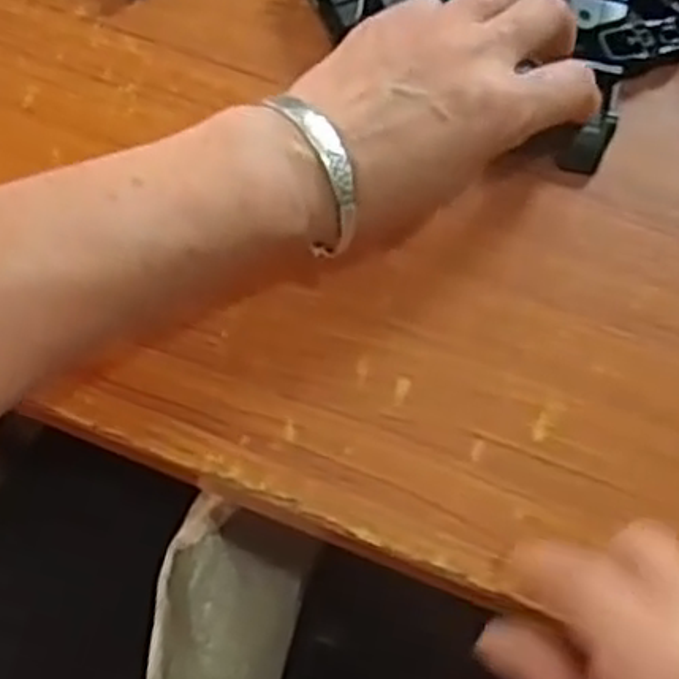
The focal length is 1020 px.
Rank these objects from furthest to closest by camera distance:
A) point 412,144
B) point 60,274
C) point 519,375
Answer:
point 519,375 → point 412,144 → point 60,274

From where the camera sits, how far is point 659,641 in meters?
0.320

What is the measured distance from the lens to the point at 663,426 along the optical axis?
0.431 m

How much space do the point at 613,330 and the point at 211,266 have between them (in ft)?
0.591

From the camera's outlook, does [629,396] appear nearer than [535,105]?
No

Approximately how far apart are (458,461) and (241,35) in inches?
8.77

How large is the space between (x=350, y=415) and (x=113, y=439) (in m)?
0.097

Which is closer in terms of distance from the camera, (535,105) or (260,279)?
(535,105)

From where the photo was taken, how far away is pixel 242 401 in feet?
1.386

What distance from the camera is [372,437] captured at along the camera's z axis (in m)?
0.423

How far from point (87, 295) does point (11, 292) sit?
27mm

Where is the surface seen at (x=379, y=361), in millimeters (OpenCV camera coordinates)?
(16, 9, 433)

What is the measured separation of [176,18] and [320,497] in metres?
0.238

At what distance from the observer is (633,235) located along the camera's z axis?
46.3 centimetres

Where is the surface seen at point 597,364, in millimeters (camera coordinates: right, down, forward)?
(105, 10, 437)

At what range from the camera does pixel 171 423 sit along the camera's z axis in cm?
41.5

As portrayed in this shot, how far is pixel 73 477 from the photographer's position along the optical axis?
56.4cm

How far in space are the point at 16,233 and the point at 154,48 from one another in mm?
181

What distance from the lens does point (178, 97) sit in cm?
46.9

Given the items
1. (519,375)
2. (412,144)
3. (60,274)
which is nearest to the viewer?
(60,274)

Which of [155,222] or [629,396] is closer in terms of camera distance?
[155,222]

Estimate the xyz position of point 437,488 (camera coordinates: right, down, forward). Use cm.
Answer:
(3.8, 5.8, 41.7)

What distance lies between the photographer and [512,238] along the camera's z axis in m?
0.457
